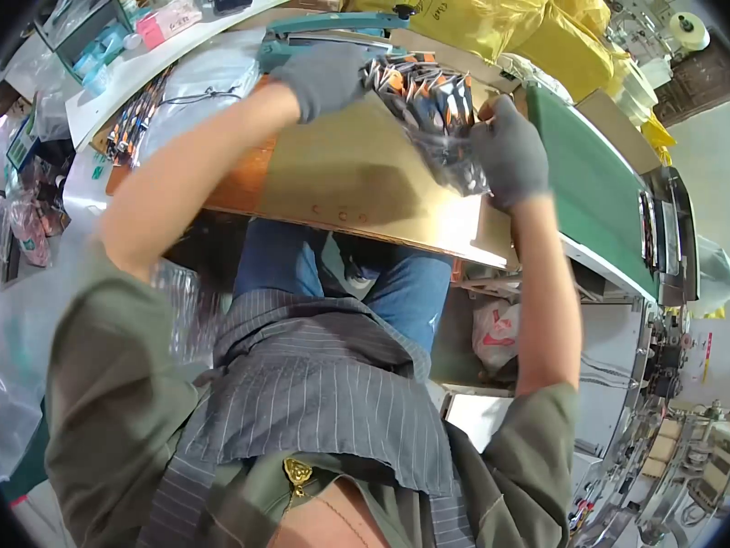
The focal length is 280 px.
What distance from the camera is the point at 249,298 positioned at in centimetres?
45.3

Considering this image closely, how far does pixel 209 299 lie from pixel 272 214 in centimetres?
43.3

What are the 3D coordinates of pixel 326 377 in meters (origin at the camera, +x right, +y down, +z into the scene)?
(-0.031, 0.083, 0.211)

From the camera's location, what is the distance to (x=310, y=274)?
0.519 m

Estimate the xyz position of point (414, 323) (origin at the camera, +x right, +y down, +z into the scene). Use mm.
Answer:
(91, 90, 504)

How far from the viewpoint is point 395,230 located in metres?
0.492

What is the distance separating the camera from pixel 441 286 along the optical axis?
0.534 meters

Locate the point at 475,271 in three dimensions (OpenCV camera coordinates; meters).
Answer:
(0.392, -0.009, 0.943)

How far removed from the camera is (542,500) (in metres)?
0.130

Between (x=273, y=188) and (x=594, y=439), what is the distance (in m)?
1.689

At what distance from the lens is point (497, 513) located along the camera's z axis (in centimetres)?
12.9

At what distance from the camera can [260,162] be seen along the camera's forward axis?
1.488 feet

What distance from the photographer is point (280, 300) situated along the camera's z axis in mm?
449

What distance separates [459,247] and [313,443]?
44.5 centimetres

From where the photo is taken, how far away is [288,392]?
0.191m
